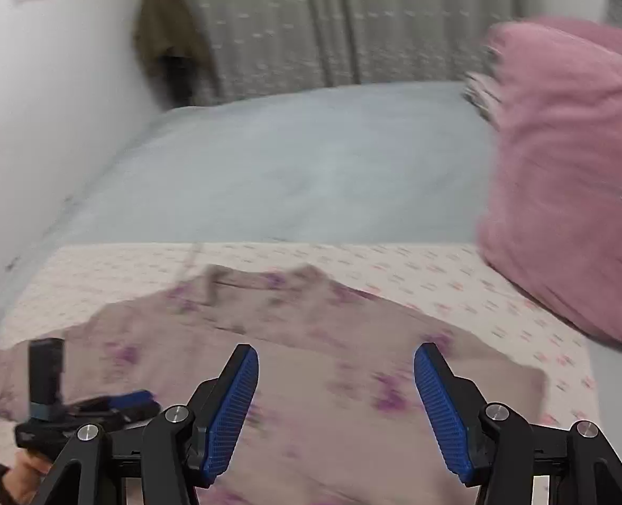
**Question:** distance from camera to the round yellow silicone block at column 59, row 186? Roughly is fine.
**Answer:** I can't tell, because I don't see any round yellow silicone block.

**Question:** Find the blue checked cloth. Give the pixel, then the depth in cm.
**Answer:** There isn't a blue checked cloth in this view.

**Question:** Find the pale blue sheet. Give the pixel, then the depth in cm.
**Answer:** column 293, row 157, 72 cm

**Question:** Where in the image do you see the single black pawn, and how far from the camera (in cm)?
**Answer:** I don't see a single black pawn.

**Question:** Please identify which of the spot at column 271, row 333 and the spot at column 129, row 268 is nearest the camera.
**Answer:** The spot at column 271, row 333

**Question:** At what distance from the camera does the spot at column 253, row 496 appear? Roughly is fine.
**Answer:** ~22 cm

